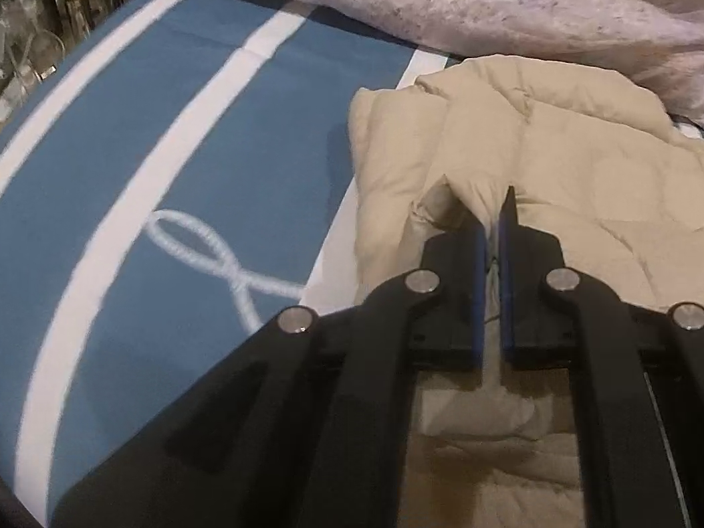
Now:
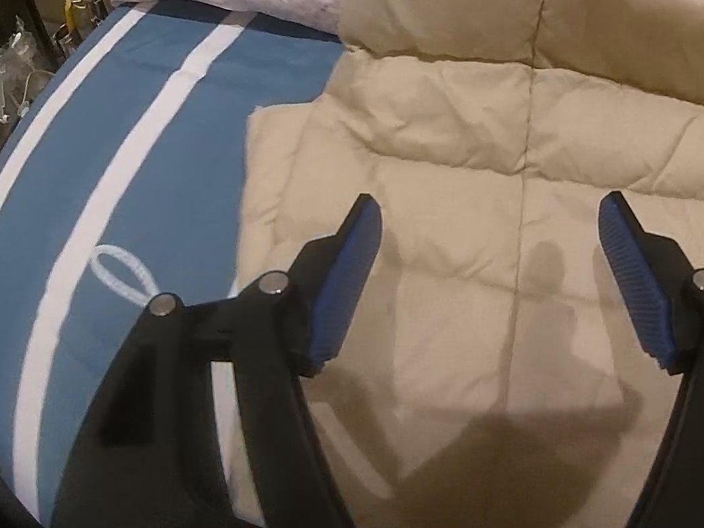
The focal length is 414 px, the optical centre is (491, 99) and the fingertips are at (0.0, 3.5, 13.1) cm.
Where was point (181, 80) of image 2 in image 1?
[245, 58]
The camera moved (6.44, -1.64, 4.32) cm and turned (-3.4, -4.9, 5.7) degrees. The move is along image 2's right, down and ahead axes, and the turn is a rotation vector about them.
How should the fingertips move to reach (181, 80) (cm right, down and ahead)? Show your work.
In image 1: (245, 58)
Lens distortion: too large to triangulate
Depth ≈ 24.3 cm
Right of the camera ≈ -23.0 cm
Down from the camera ≈ -1.4 cm
Offset = (right, down, depth) - fingertips = (-23.0, -1.4, 24.3) - (0.0, 3.5, 13.1) = (-23.0, -4.9, 11.2) cm
Would the fingertips close on that exact spot? no
